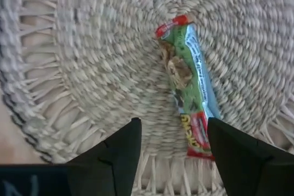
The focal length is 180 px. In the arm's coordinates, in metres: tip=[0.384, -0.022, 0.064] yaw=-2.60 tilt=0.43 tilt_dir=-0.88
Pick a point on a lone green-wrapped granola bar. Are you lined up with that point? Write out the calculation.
Lone green-wrapped granola bar: at (187, 81)
Going straight down, the gripper lands at: (176, 120)
Error right in the picture ~ 0.008 m
Error up in the picture ~ 0.033 m
Picture right, in the arm's axes = (cos(yaw), sin(yaw)) = (cos(-2.60), sin(-2.60)) = (-0.857, -0.516)
Picture up, in the arm's axes = (-sin(yaw), cos(yaw)) = (0.516, -0.857)
Move = error right * picture right + error up * picture up = 0.008 * (-0.857, -0.516) + 0.033 * (0.516, -0.857) = (0.010, -0.032) m
New position = tip + move = (0.384, -0.022) + (0.010, -0.032) = (0.394, -0.054) m
Length of the move = sqrt(0.010**2 + (-0.032)**2) = 0.034 m
Lined up (within 0.02 m)? 0.034 >= 0.02, so no
